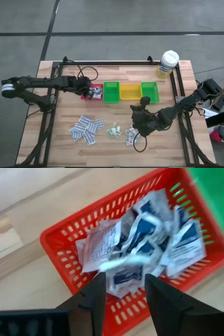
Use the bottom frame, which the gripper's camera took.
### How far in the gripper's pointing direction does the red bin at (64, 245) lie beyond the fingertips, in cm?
6 cm along the approach axis.

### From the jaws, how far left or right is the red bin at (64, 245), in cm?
Should be 6 cm left.

